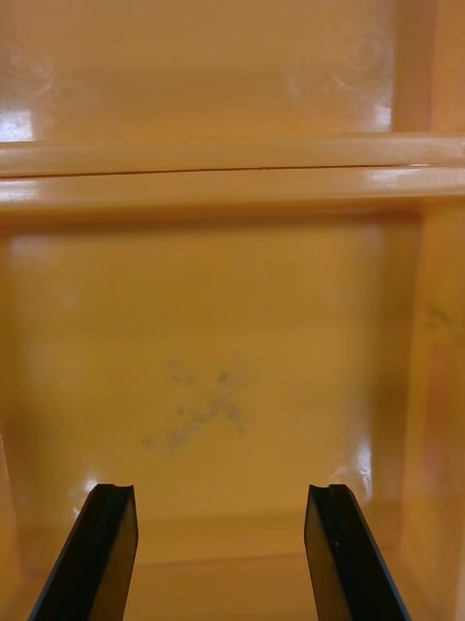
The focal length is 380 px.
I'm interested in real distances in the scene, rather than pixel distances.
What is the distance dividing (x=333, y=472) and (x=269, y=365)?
0.103m

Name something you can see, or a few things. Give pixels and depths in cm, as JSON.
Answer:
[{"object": "bare bin floor", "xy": [224, 319], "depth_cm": 26.3}]

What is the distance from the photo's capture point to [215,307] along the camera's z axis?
10.29 inches

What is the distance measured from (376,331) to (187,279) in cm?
13.9

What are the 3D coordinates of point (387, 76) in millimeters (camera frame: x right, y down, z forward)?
(103, -148, 239)

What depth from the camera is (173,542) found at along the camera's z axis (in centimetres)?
29.7

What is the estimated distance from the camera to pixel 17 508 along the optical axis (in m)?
0.284

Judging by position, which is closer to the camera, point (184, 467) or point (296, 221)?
point (296, 221)

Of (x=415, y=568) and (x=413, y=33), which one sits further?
(x=415, y=568)

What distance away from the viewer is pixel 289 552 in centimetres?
30.7

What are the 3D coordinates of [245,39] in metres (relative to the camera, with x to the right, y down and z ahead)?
(0.013, -0.163, 0.228)

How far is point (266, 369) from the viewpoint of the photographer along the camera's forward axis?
273mm

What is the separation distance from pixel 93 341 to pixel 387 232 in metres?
0.214

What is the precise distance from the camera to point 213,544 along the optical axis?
300mm

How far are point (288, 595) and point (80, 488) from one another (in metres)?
0.173

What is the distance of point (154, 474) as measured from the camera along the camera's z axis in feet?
0.933

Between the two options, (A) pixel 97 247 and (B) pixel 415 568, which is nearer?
(A) pixel 97 247

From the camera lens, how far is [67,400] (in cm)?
26.9
